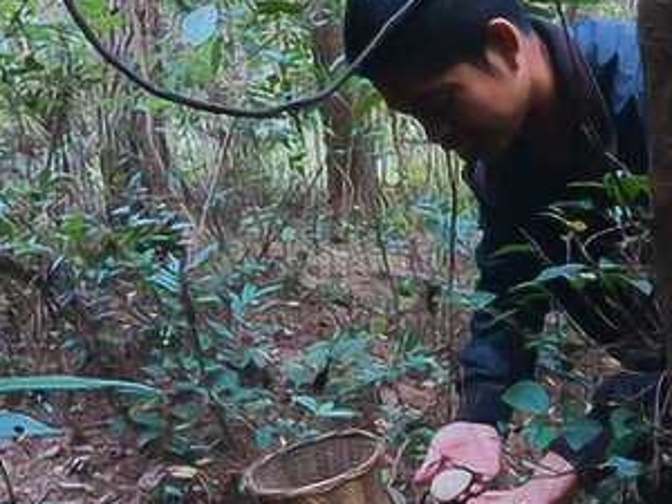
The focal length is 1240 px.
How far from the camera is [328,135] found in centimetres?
311

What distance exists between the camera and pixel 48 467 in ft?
7.32

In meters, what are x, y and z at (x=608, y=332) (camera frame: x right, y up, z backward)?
(0.32, -0.09, -1.46)

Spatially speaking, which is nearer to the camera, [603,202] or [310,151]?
[603,202]

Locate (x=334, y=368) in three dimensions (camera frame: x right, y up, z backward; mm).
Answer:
(-2, -214, -2271)

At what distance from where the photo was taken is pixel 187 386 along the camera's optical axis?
214 cm

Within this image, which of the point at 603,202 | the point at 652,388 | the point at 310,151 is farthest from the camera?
the point at 310,151

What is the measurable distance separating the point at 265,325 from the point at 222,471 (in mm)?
618

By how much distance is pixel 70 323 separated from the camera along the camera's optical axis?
2382mm

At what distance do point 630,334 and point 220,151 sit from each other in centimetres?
185

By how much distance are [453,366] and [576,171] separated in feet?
1.37

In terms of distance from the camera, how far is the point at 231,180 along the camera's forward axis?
122 inches

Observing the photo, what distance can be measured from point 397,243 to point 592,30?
1217 mm

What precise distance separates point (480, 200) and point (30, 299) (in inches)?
39.9

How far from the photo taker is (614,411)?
128 centimetres

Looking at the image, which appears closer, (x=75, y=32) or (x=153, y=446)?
(x=153, y=446)

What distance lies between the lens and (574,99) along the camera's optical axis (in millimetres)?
1626

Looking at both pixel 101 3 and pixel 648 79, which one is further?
pixel 101 3

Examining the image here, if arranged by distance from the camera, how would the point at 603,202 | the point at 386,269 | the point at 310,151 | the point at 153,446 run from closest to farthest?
the point at 603,202, the point at 153,446, the point at 386,269, the point at 310,151

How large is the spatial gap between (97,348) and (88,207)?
0.50 meters

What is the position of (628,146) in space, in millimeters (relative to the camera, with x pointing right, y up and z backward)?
(379, 136, -1633)

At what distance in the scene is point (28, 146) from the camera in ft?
9.42

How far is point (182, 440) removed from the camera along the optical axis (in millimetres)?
2173
